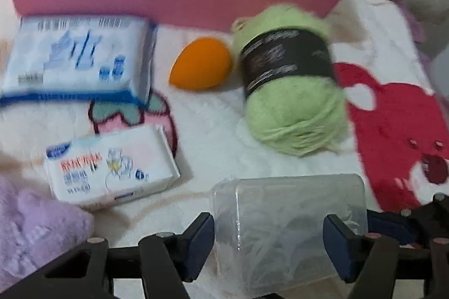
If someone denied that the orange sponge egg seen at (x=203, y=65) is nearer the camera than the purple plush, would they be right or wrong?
right
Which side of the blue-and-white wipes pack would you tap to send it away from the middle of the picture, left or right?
right
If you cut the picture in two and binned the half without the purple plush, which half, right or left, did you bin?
right
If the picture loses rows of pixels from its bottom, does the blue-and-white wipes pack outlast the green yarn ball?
yes
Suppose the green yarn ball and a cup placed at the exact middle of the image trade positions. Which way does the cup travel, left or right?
right
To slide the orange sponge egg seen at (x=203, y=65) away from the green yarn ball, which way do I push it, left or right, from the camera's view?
left
